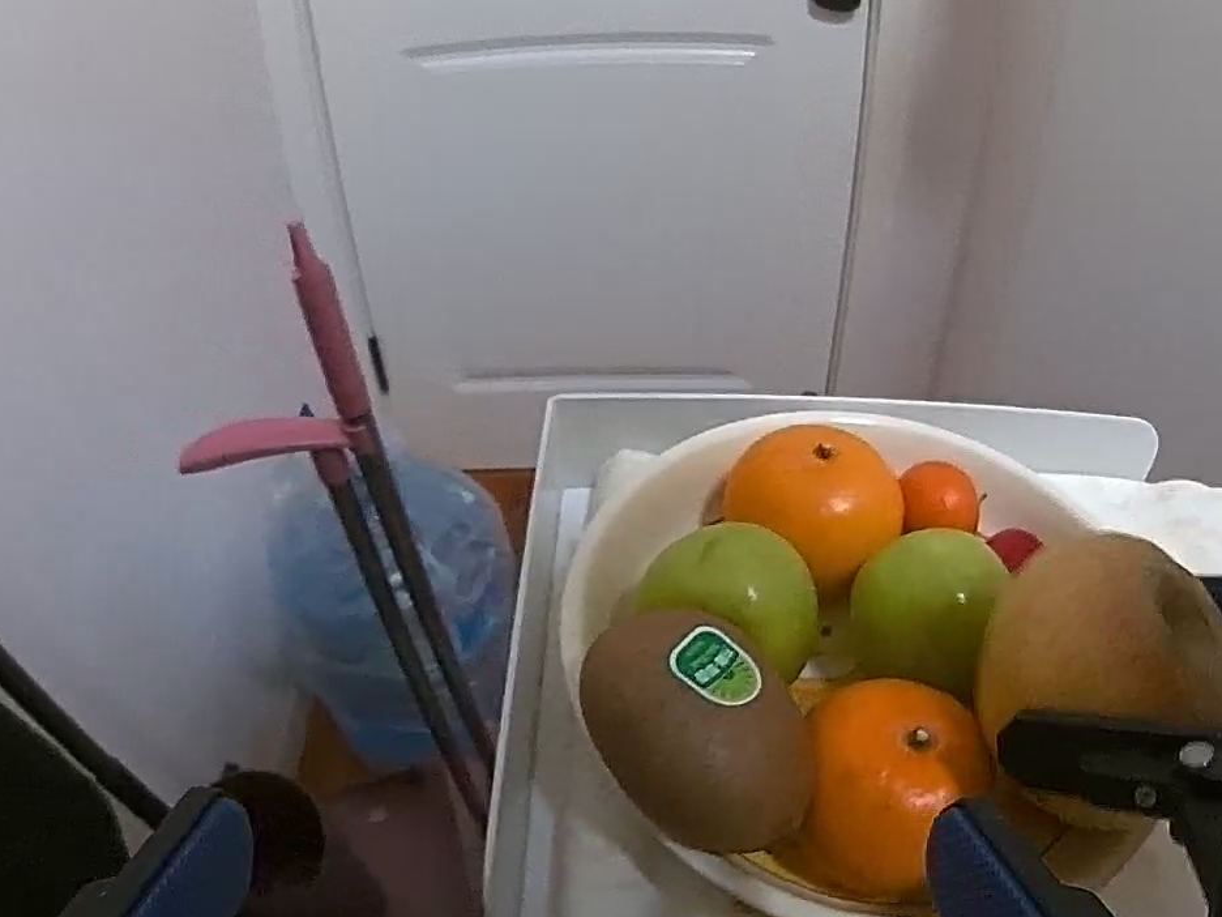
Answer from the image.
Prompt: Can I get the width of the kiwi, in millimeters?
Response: 43 millimetres

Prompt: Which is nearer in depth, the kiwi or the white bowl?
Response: the kiwi

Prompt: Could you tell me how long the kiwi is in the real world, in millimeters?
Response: 62 millimetres

